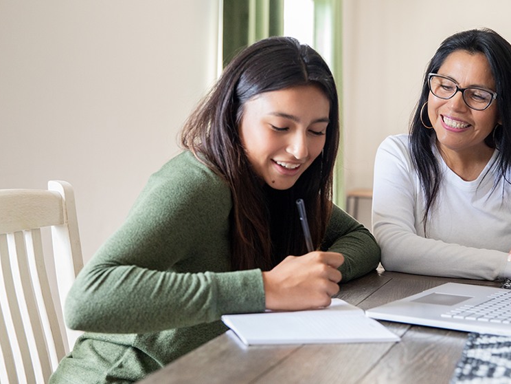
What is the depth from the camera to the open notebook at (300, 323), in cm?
73.5
